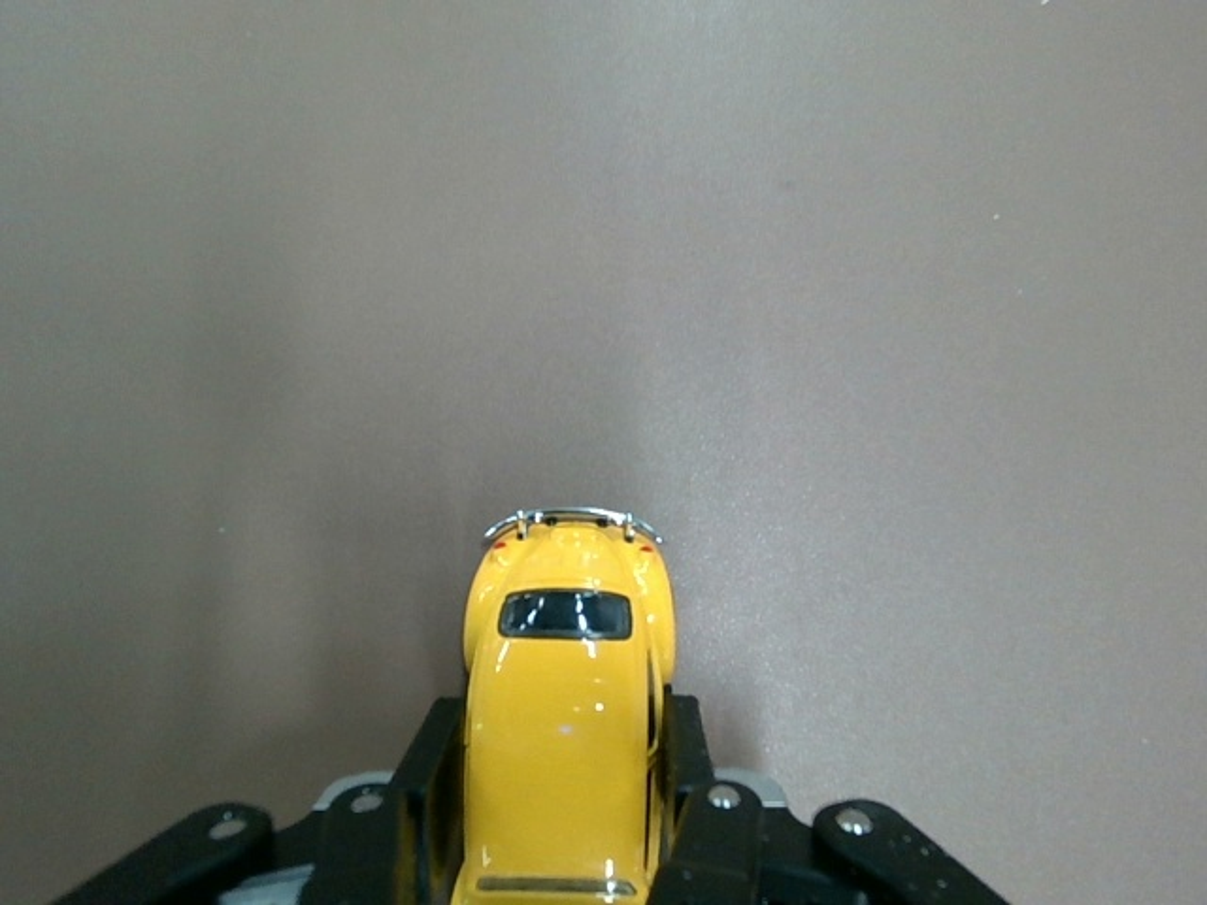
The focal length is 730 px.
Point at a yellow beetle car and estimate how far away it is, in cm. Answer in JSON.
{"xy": [572, 604], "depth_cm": 13.6}
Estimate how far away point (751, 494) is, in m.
0.175
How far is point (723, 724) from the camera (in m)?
0.167
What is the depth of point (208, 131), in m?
0.186
